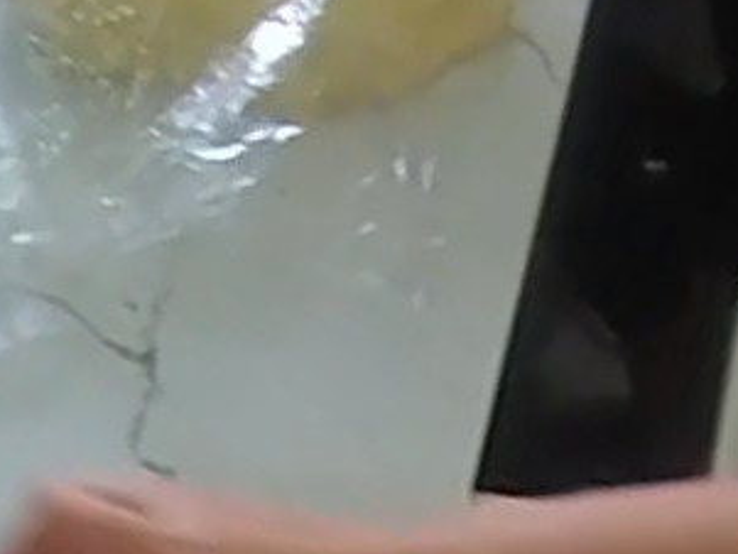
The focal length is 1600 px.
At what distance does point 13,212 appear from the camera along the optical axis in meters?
0.570

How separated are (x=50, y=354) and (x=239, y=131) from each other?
101mm

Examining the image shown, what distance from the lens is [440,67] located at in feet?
2.040

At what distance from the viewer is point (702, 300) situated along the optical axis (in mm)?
1454

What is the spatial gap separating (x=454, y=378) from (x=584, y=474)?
99.9cm

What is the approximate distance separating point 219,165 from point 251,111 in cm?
2.8

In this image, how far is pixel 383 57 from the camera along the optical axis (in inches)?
23.85

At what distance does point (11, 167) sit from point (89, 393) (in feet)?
0.342

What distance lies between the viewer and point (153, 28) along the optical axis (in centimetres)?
60.6

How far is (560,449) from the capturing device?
149.3 centimetres

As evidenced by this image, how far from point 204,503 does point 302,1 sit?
0.216 metres

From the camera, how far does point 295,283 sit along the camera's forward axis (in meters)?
0.544

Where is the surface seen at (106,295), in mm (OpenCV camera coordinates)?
(-93, 6, 558)

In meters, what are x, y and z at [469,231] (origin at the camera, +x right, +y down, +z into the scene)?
(0.036, -0.016, 0.577)

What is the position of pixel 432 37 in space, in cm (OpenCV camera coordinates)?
(2.4, -9.2, 62.2)

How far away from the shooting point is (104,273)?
1.836 ft

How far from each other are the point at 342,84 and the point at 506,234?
0.265 feet

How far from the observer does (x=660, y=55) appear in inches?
52.52
